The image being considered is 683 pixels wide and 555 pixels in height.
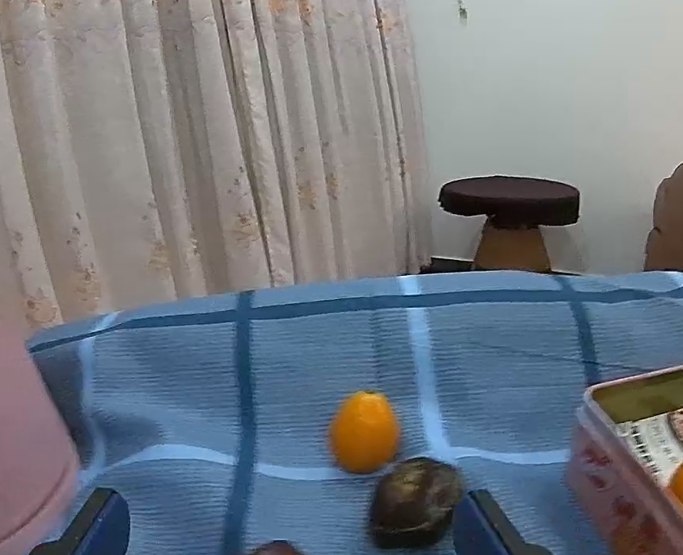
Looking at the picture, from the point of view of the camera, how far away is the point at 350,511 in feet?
0.68

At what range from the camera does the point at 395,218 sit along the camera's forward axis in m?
2.30

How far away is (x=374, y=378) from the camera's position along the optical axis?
0.27m

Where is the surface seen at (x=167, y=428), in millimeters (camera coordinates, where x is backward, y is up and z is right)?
(-249, -82, -96)

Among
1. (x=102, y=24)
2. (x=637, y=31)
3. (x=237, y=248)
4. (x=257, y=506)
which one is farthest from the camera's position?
(x=637, y=31)

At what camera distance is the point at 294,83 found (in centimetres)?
158.6

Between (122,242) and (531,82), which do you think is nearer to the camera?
(122,242)

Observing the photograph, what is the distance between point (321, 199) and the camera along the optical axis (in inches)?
68.60

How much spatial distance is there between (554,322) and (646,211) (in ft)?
7.78

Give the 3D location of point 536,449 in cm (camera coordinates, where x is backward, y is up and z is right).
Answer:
(-23.6, -8.7, 10.7)

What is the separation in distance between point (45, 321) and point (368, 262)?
1500mm

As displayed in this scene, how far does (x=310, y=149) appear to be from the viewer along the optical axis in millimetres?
1684

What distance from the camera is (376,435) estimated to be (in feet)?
0.75

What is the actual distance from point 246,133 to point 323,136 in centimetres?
42.9

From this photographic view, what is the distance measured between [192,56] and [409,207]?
1461mm

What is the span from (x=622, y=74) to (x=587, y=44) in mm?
217

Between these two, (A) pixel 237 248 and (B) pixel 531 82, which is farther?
(B) pixel 531 82

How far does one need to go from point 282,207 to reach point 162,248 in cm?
46.3

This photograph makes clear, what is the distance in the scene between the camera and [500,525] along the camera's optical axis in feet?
0.29

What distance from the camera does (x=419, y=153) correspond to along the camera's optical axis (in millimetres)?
2463

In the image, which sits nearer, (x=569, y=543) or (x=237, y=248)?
(x=569, y=543)

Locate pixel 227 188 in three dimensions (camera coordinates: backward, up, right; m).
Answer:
(-1.299, 0.250, -0.305)

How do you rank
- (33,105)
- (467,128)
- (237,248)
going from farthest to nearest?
(467,128), (237,248), (33,105)
